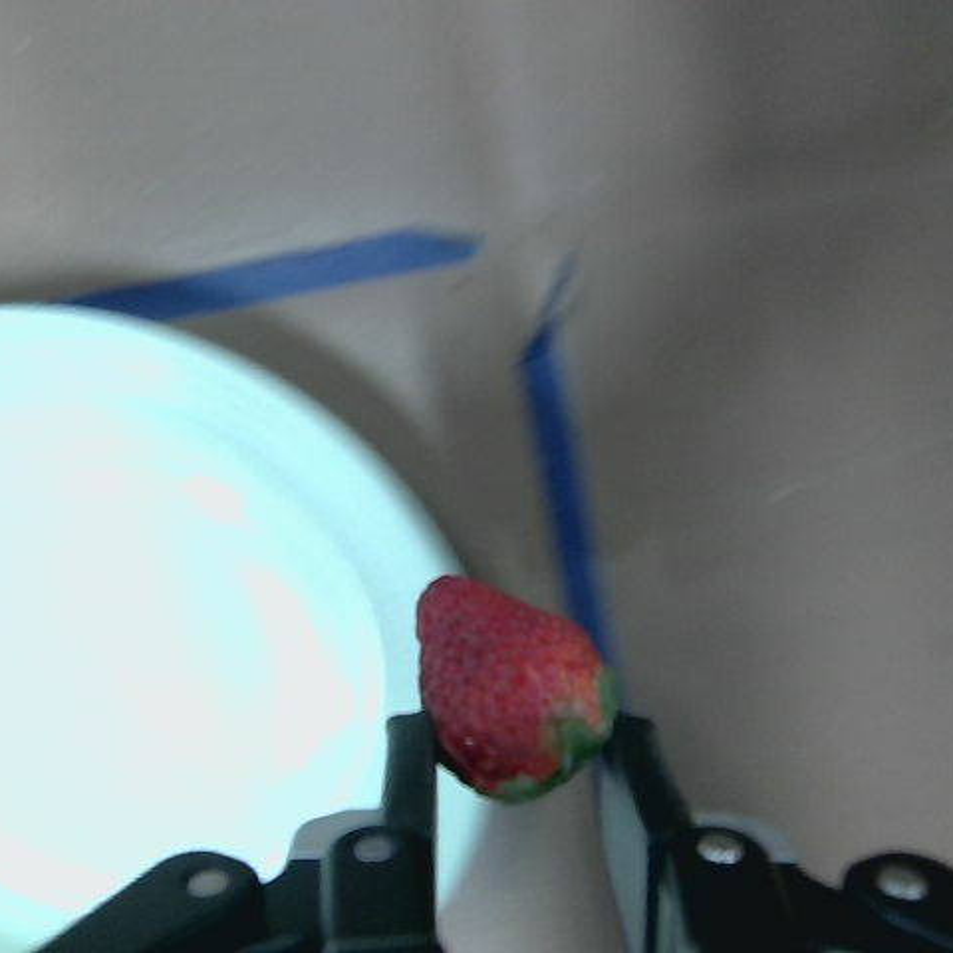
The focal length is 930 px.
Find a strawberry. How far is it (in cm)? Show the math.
Position in the image: (515, 680)
Edges: (422, 664), (605, 740)
Size in pixels = √((605 − 422)² + (740 − 664)²) = 198 px
Actual size ≈ 3.2 cm
Depth = focal length × actual size / size in pixels = 930 × 3.2 / 198 = 15.0 cm
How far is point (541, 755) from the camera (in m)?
0.14
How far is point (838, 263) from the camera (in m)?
0.21
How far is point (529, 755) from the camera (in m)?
0.14
